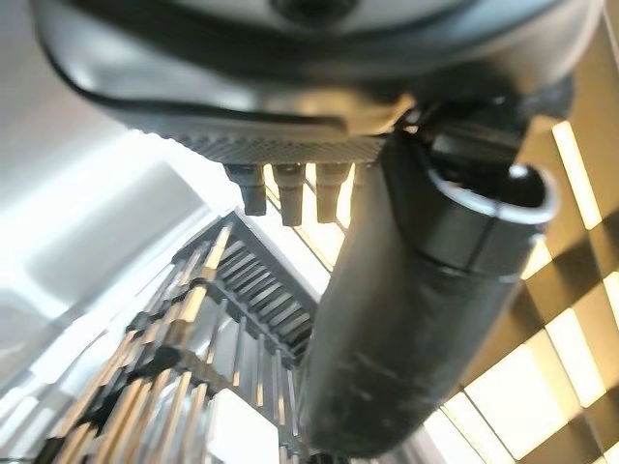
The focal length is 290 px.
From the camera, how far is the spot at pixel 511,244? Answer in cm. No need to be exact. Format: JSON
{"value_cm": 5}
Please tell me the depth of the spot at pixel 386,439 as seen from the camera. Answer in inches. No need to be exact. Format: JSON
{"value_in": 3}
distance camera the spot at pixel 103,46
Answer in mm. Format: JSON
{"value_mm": 44}
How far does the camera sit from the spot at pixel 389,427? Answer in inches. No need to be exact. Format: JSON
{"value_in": 3}
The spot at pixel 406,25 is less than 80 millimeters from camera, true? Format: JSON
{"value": true}
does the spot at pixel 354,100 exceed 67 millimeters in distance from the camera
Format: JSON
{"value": false}
